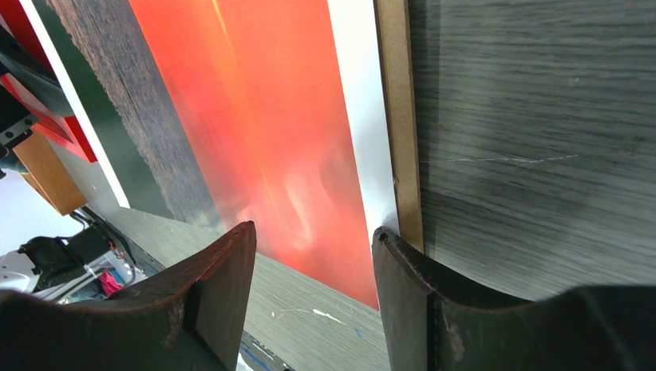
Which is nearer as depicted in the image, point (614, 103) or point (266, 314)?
point (614, 103)

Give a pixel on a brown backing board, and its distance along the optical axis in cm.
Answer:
(398, 115), 11.2 cm

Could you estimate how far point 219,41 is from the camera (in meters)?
0.15

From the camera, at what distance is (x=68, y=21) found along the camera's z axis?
0.24 m

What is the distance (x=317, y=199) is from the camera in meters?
0.17

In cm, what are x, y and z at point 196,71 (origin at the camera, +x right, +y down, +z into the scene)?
(-6.6, -5.7, 17.2)

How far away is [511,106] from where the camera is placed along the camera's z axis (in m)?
0.10

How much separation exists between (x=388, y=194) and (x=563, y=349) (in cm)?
9.2

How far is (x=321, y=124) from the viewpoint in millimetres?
135

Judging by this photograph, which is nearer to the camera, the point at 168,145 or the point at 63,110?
the point at 168,145

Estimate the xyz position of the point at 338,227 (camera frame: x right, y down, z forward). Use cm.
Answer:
(0.5, 2.0, 16.6)

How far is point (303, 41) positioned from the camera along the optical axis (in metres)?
0.12

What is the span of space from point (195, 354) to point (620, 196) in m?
0.11

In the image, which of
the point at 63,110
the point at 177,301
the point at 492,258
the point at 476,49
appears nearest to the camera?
the point at 177,301

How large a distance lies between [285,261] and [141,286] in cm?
15.0

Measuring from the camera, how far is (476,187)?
0.12m

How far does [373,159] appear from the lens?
12.6cm
